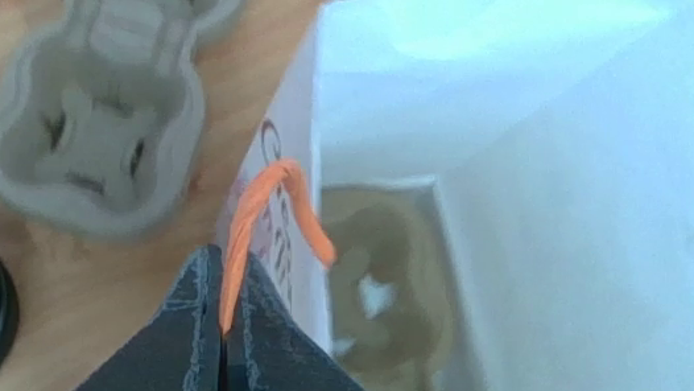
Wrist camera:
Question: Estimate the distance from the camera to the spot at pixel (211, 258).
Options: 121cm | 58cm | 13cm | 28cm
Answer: 13cm

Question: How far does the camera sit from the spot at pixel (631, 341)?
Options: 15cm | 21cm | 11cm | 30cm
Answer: 30cm

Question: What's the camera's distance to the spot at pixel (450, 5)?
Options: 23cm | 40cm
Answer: 23cm

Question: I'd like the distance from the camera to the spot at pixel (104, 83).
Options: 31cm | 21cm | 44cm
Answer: 44cm

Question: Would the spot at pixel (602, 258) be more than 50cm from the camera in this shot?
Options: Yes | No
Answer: No

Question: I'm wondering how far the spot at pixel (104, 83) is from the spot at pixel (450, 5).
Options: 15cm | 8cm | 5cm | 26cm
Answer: 26cm

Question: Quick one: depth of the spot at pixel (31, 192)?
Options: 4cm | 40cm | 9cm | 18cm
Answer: 40cm

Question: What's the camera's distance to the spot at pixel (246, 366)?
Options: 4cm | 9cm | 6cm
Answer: 9cm

